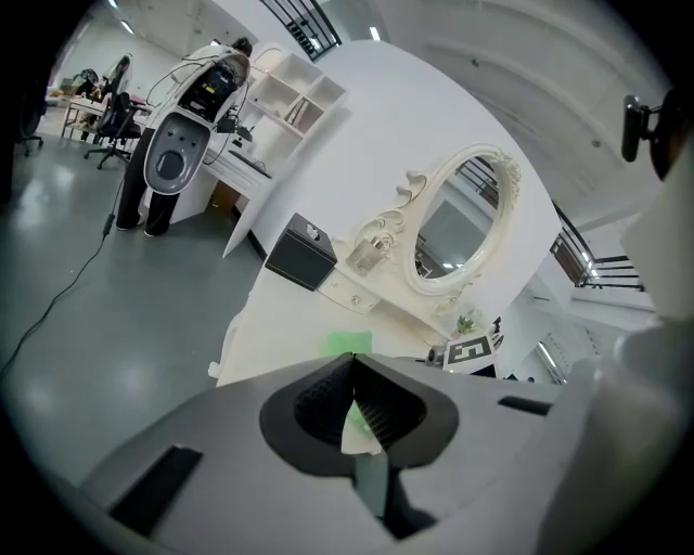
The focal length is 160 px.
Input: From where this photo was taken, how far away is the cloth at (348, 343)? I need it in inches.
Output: The camera is separated from the cloth at (348, 343) by 9.1 inches.
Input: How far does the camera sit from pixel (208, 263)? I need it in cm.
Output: Pixel (208, 263) appears at a camera distance of 109.7 centimetres.
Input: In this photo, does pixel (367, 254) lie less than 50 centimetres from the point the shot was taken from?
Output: yes
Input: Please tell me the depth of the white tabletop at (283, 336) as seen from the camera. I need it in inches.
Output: Relative to the camera, the white tabletop at (283, 336) sits at a depth of 8.6 inches.
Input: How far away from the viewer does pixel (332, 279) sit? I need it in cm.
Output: The estimated depth of pixel (332, 279) from the camera is 37.5 centimetres.
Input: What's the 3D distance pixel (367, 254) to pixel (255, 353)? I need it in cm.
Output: Taking depth into account, pixel (367, 254) and pixel (255, 353) are 29.8 centimetres apart.
